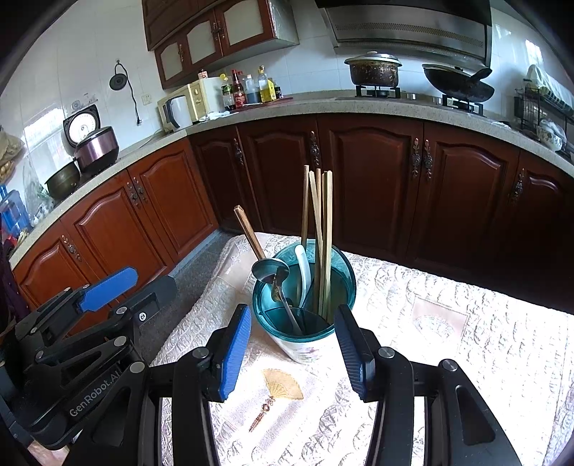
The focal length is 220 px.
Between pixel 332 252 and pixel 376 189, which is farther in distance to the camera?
pixel 376 189

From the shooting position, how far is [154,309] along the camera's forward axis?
4.52 inches

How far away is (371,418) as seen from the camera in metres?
0.215

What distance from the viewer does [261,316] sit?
24.4cm

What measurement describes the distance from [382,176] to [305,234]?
25.46 inches

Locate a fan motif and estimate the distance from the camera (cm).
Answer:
(283, 385), 27.3 cm

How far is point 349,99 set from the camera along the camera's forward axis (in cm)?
62.9

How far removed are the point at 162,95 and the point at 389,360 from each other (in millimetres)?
2005

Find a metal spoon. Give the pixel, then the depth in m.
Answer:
(268, 271), 0.230 m

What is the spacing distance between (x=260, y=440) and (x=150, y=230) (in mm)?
1143

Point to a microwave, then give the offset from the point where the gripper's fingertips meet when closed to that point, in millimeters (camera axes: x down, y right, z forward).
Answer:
(186, 102), offset (-982, -636, 891)

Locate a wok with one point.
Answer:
[457,86]

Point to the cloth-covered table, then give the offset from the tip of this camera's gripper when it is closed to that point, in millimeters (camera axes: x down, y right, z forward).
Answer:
(448, 351), offset (109, 239, 117)

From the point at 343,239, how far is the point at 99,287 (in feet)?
3.357

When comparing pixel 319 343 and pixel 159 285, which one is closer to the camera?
pixel 159 285

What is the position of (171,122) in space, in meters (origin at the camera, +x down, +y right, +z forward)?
(-0.798, -0.704, 1.010)

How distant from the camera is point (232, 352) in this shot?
0.080 metres

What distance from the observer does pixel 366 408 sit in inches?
8.96

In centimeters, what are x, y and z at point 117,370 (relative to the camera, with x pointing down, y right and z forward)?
(4.9, -7.3, 6.3)

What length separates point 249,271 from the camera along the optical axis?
40.8 cm

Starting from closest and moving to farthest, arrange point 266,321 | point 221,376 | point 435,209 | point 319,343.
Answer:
point 221,376 < point 319,343 < point 266,321 < point 435,209

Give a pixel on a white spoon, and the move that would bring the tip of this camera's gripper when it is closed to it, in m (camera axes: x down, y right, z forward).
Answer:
[303, 272], offset (-0.015, 0.017, 0.145)

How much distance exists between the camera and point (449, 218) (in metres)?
0.695
